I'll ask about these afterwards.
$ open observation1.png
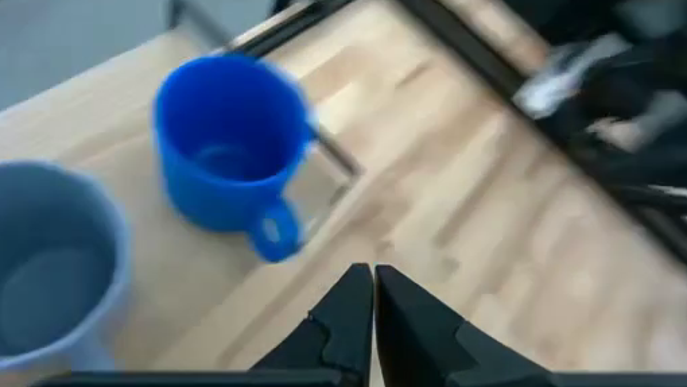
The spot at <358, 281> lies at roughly 9.2cm from the camera.
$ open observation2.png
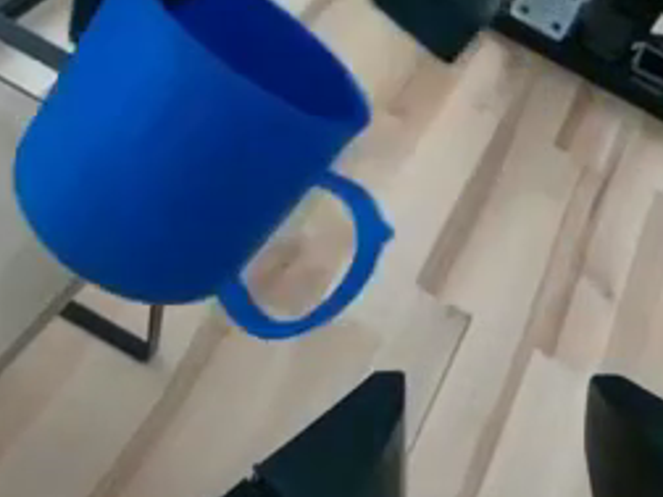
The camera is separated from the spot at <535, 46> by 70.9cm.
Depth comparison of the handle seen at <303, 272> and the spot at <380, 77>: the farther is the spot at <380, 77>.
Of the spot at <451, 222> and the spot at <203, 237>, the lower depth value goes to the spot at <203, 237>.
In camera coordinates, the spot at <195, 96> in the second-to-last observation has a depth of 26.2cm.
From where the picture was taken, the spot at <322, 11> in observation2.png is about 67.6cm away.
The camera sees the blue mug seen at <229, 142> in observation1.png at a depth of 30.9cm.
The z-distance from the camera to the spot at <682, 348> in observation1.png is 59.2cm.
